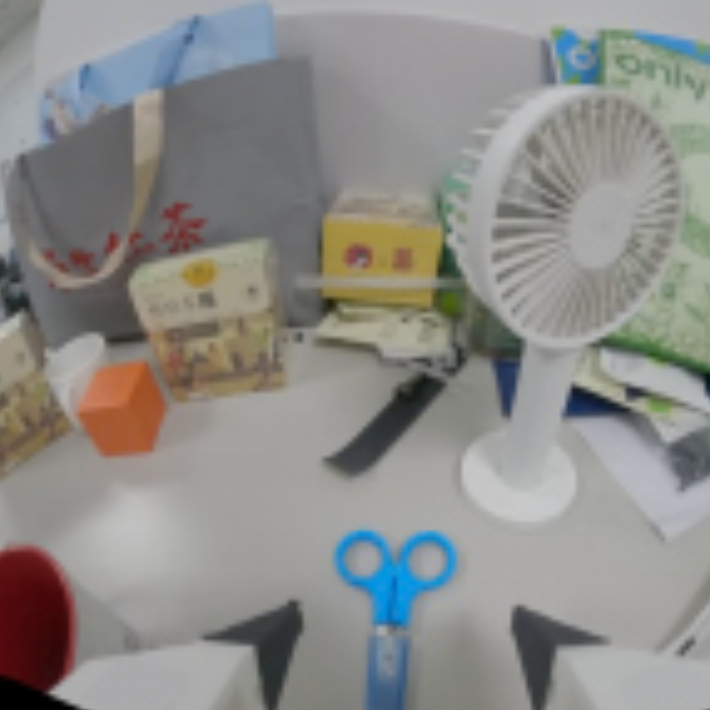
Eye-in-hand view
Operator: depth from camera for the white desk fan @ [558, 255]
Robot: 13.7 centimetres
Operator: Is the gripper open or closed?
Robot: The gripper is open.
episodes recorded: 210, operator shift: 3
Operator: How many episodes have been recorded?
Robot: 210 episodes have been recorded.
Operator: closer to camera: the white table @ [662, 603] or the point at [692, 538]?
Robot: the white table @ [662, 603]
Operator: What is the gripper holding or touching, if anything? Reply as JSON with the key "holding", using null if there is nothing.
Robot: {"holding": null}
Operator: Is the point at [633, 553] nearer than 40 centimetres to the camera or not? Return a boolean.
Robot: true
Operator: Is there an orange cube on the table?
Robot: Yes, there is an orange cube on the table.
